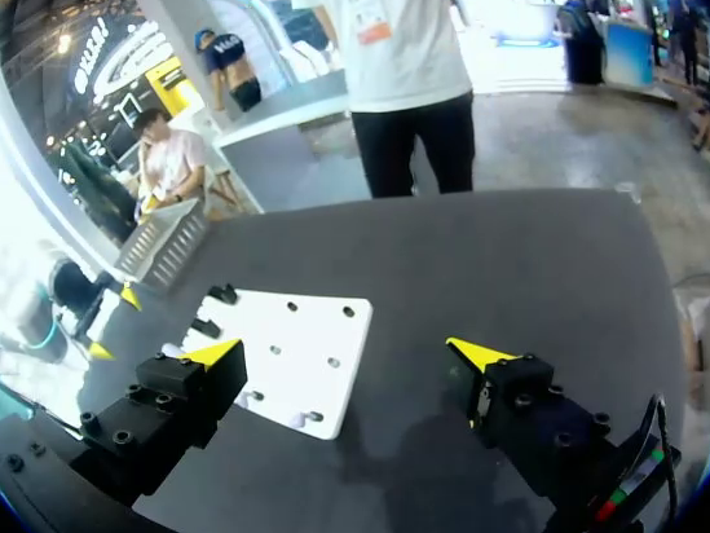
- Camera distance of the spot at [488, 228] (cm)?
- 30.8cm.
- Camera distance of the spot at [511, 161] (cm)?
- 147.7cm.
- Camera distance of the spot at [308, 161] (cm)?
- 221.9cm.
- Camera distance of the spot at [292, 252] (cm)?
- 41.8cm.
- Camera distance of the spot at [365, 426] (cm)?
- 22.7cm.
